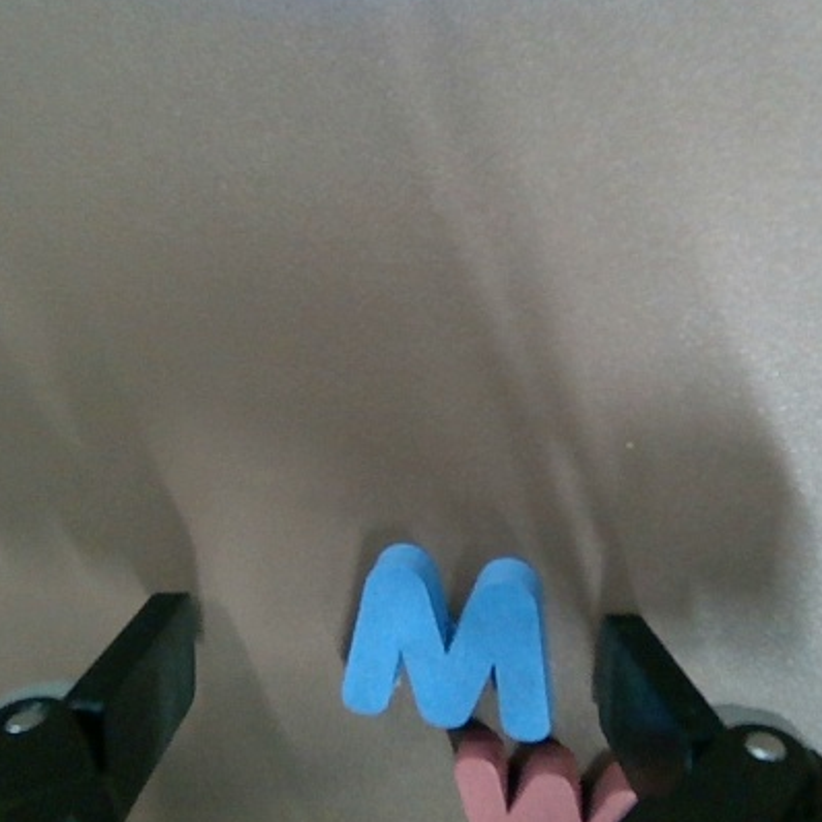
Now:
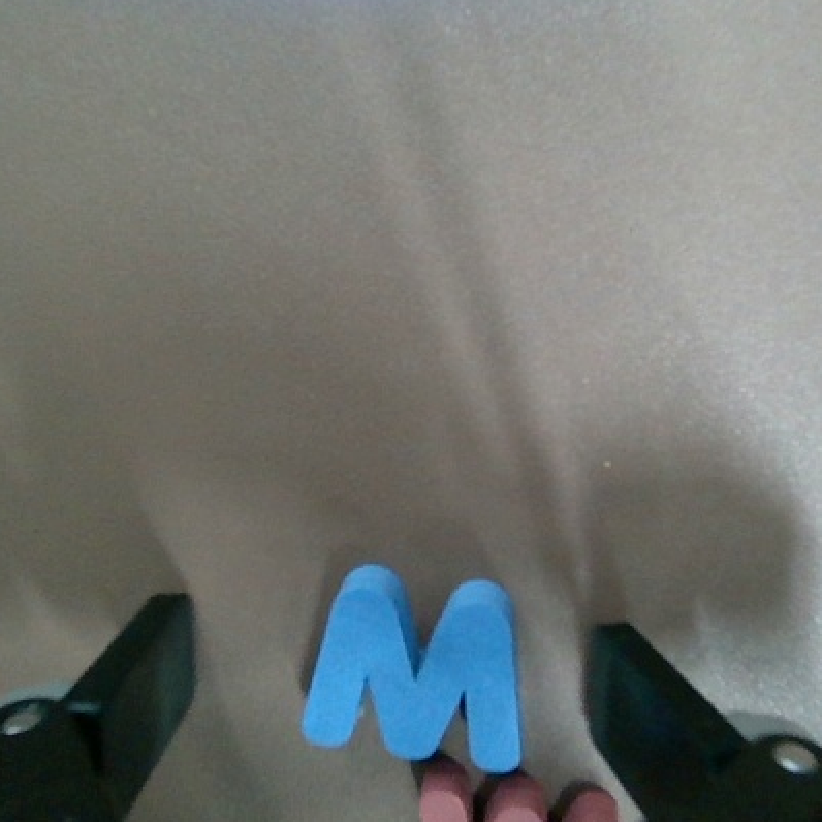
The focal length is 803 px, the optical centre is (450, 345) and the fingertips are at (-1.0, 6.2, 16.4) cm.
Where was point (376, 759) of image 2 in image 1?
[414, 726]
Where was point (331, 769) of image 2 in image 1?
[372, 735]
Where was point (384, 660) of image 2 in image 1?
[416, 635]
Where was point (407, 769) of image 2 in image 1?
[444, 736]
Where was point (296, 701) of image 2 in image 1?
[337, 671]
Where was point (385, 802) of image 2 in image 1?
[424, 766]
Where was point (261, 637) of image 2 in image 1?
[301, 611]
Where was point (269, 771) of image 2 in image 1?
[314, 736]
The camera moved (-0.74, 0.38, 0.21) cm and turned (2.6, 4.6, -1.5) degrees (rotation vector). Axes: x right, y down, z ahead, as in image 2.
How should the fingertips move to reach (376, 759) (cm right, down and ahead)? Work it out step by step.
Same point in image 1: (414, 726)
Lens distortion: small
Without the rotation = (414, 726) rotated by (-2.6, -4.6, 1.5) degrees = (337, 773)
Shift in x = 337 − 376 = -39 px
Pixels from centre = 337 − 450 = -113 px
Depth = (focal length × move right − pixels from centre × move ahead) / shift = (803 × (-0.74) − (-113) × 0.21) / (-39) = (-594.22 − (-23.73)) / (-39) = -570.49 / (-39) = 14.6 cm
Right of the camera = (x − centre x) × depth / focal length = (376 − 450) × 14.6 / 803 = -1.3 cm
Down from the camera = (y − centre y) × depth / focal length = (759 − 345) × 14.6 / 803 = 7.5 cm
From the fingertips = (right, down, depth) − fingertips = (-1.3, 7.5, 14.6) − (-1.0, 6.2, 16.4) = (-0.3, 1.3, -1.8) cm
Between the fingers? maybe
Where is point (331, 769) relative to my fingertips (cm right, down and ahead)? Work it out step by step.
Same point in image 1: (372, 735)
Lens distortion: small
Without the rotation = (372, 735) rotated by (-2.6, -4.6, 1.5) degrees = (293, 783)
Shift in x = 293 − 331 = -38 px
Pixels from centre = 293 − 450 = -157 px
Depth = (focal length × move right − pixels from centre × move ahead) / shift = (803 × (-0.74) − (-157) × 0.21) / (-38) = (-594.22 − (-32.97)) / (-38) = -561.25 / (-38) = 14.8 cm
Right of the camera = (x − centre x) × depth / focal length = (331 − 450) × 14.8 / 803 = -2.2 cm
Down from the camera = (y − centre y) × depth / focal length = (769 − 345) × 14.8 / 803 = 7.8 cm
From the fingertips = (right, down, depth) − fingertips = (-2.2, 7.8, 14.8) − (-1.0, 6.2, 16.4) = (-1.2, 1.6, -1.6) cm
Between the fingers? maybe
